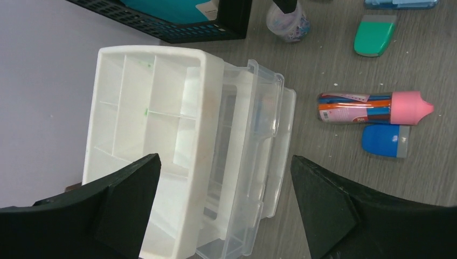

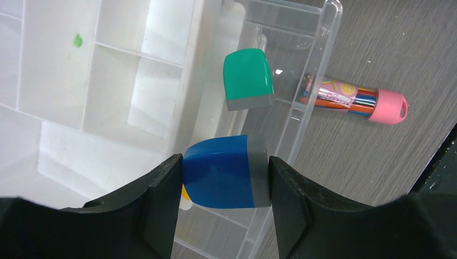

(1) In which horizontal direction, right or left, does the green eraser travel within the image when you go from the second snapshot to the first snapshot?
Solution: right
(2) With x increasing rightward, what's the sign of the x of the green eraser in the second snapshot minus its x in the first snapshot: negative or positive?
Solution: negative
